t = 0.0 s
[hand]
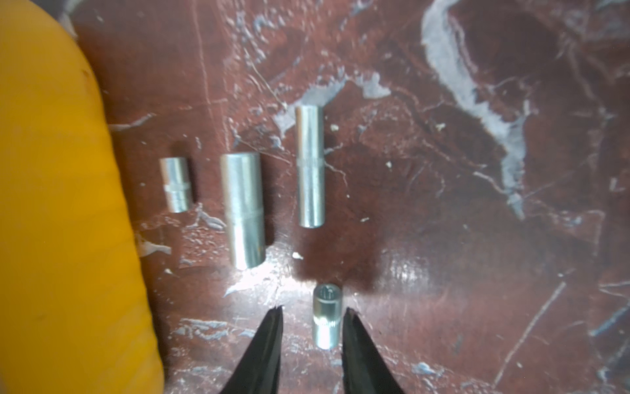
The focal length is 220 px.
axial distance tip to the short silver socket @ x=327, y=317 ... 0.2 in
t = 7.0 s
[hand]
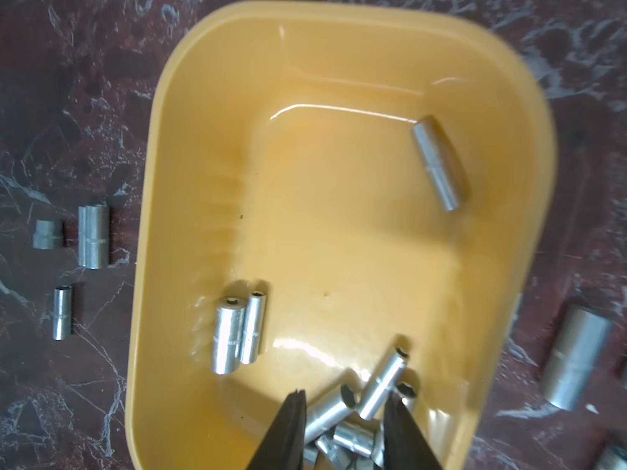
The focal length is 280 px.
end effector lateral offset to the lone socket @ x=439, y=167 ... right: 2.0 in
